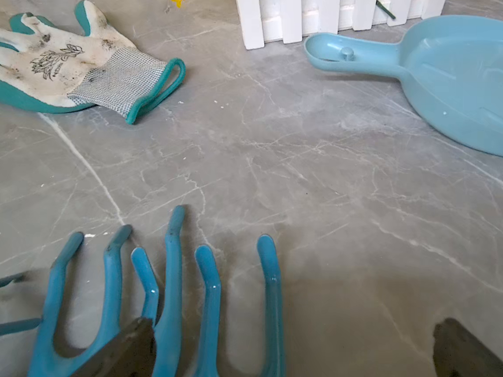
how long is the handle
73 mm
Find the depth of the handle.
231 mm
